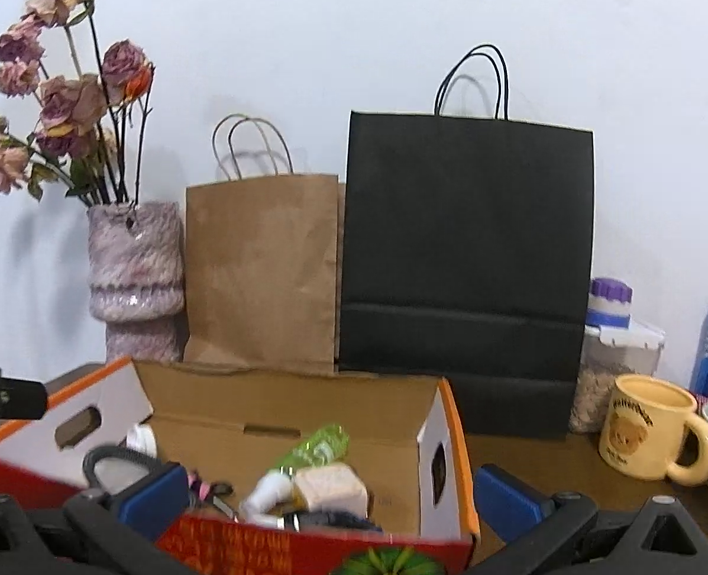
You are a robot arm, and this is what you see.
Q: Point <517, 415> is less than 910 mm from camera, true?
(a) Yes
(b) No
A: (a)
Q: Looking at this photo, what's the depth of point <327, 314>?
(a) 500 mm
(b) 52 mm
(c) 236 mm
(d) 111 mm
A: (a)
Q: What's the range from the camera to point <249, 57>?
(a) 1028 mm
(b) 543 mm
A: (b)
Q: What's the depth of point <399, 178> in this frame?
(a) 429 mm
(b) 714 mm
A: (a)
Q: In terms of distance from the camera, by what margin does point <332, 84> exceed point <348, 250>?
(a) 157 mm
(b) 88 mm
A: (b)
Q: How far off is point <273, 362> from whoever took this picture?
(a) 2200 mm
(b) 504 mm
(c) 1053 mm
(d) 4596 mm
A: (b)
